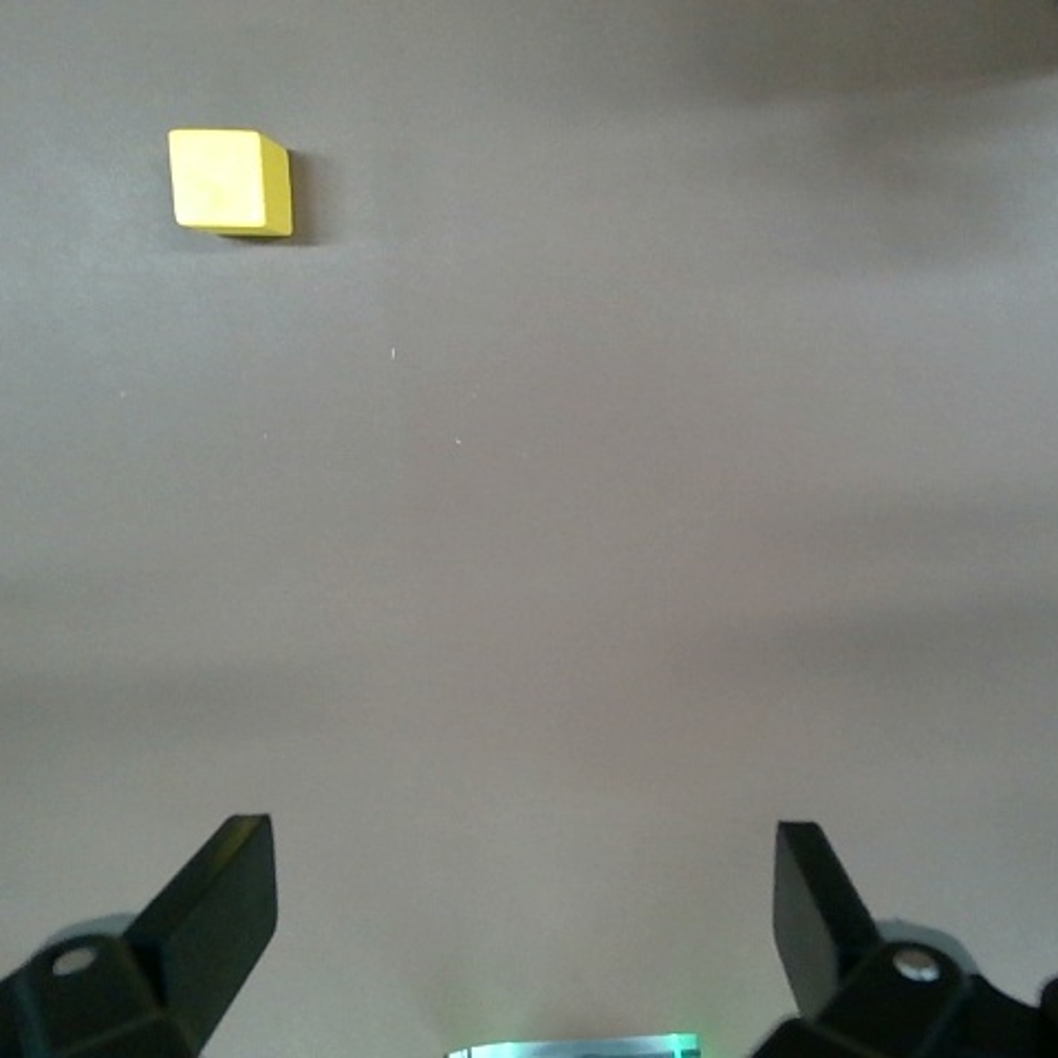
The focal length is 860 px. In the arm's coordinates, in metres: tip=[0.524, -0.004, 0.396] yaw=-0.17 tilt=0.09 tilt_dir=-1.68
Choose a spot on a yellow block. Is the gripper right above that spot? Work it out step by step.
Yellow block: at (228, 170)
Going straight down, the gripper lands at: (562, 500)
Error right in the picture ~ -0.176 m
Error up in the picture ~ 0.193 m
Picture right, in the arm's axes = (cos(yaw), sin(yaw)) = (cos(-0.17), sin(-0.17)) = (0.986, -0.169)
Picture up, in the arm's axes = (-sin(yaw), cos(yaw)) = (0.169, 0.986)
Move = error right * picture right + error up * picture up = -0.176 * (0.986, -0.169) + 0.193 * (0.169, 0.986) = (-0.141, 0.220) m
Target = tip + move = (0.524, -0.004) + (-0.141, 0.220) = (0.383, 0.216) m
Length of the move = sqrt((-0.141)**2 + 0.220**2) = 0.261 m
Lined up (within 0.02 m)? 0.261 >= 0.02, so no
